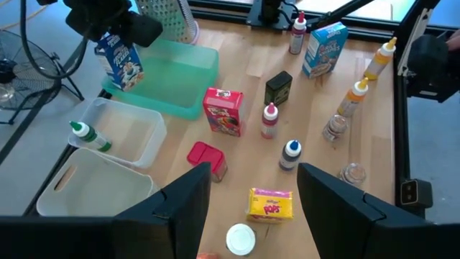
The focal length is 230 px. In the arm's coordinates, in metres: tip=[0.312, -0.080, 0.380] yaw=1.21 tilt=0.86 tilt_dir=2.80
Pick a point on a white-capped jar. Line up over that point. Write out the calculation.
White-capped jar: pixel (241, 237)
Spot straight below the gripper: (245, 234)
Error right in the image ≈ -0.007 m
Error up in the image ≈ -0.005 m
Image right, in the arm's axes = (cos(yaw), sin(yaw)) = (cos(1.21), sin(1.21)) = (0.353, 0.936)
Image up, in the arm's axes = (-sin(yaw), cos(yaw)) = (-0.936, 0.353)
Move = error right × image right + error up × image up = -0.007 × (0.353, 0.936) + (-0.005) × (-0.936, 0.353) = (0.002, -0.008) m
Goal = tip + move = (0.312, -0.080) + (0.002, -0.008) = (0.314, -0.088) m
Distance to move = √(0.002² + (-0.008)²) = 0.008 m
Lined up before moving (within 0.02 m)? 0.008 < 0.02, so yes
